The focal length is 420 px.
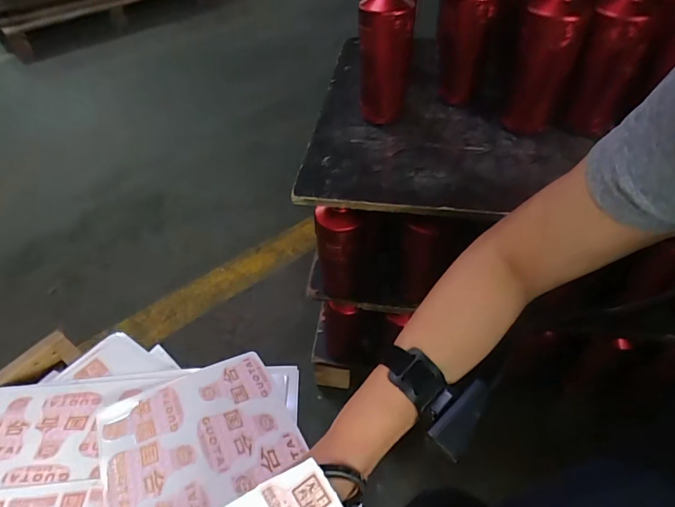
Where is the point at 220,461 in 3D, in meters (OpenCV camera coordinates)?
(-0.111, 0.198, 0.399)

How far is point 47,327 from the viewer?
4.084ft

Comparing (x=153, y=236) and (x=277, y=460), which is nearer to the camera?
(x=277, y=460)

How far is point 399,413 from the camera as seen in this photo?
34.7 cm

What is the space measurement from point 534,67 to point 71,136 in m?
1.761

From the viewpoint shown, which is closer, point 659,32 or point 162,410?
point 162,410

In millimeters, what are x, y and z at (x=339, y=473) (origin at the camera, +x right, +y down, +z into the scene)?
(1, 163, 311)

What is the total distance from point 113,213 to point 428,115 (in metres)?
1.254

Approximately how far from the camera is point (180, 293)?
49.10 inches

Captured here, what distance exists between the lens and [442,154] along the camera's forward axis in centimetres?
67.2

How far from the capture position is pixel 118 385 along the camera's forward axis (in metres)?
0.507

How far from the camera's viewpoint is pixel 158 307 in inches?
47.97

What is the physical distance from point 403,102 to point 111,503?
0.719 meters

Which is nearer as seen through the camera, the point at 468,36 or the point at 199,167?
the point at 468,36

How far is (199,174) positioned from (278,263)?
0.405m

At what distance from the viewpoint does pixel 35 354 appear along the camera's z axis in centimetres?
57.2

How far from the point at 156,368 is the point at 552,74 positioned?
2.306 feet

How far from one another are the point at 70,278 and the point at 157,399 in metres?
0.993

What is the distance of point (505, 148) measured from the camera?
2.234 feet

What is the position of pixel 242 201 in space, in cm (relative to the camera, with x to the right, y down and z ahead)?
(-31.6, -17.2, 139.5)

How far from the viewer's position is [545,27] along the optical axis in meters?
0.598

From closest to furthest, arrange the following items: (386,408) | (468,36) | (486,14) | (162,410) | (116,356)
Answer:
(386,408) → (162,410) → (116,356) → (486,14) → (468,36)

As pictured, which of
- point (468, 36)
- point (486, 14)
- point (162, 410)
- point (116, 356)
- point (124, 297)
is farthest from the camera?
point (124, 297)
